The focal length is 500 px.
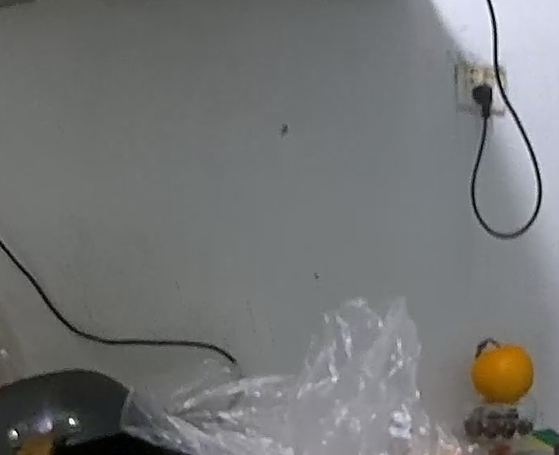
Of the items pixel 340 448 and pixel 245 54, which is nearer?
pixel 340 448

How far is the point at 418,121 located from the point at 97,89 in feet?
1.824

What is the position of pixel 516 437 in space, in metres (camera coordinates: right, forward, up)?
(0.355, 0.634, -0.309)

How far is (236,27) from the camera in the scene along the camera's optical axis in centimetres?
82.0

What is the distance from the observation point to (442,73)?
80.3 centimetres

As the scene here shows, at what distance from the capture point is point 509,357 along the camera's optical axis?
25.59 inches

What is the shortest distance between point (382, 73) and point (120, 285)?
0.559 metres

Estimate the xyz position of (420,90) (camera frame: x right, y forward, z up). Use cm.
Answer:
(23.0, 80.2, 24.1)

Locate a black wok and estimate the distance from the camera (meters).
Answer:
(64, 443), 0.495 meters

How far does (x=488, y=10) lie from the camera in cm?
80.9

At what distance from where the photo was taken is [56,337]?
2.602 ft

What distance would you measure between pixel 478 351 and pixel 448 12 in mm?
602

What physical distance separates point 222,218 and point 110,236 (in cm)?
19.3

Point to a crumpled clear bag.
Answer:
[347, 419]

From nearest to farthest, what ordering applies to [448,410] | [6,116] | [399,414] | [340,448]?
[340,448] < [399,414] < [448,410] < [6,116]

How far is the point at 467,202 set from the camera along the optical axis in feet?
2.580

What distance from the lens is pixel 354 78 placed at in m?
0.807

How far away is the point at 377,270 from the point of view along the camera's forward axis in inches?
30.86

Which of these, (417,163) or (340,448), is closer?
(340,448)
